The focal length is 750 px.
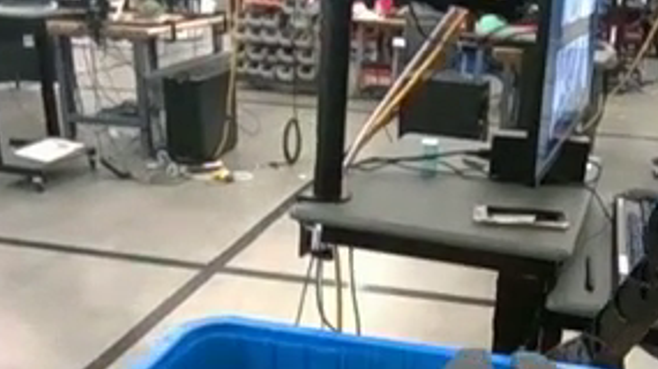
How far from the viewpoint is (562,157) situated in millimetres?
1361

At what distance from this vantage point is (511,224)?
1175mm

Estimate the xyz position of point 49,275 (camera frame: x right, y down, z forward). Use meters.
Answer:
(-1.178, 0.400, 3.365)

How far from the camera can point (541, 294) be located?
110.2cm

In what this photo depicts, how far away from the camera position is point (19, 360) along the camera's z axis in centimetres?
269.9

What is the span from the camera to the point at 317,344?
0.682 m

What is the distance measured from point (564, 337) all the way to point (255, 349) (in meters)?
0.571

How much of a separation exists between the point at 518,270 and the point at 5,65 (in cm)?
422.4

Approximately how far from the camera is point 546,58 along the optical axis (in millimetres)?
1142

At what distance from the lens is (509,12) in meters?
1.256

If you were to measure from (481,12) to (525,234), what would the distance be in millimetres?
401

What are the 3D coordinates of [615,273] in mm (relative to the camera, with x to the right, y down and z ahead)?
(446, 137, 1111)

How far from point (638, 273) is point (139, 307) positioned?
2.660m

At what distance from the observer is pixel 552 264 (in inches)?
42.35

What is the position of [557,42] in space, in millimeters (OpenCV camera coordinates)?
(370, -228, 1188)

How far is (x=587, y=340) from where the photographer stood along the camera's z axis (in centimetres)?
75.0
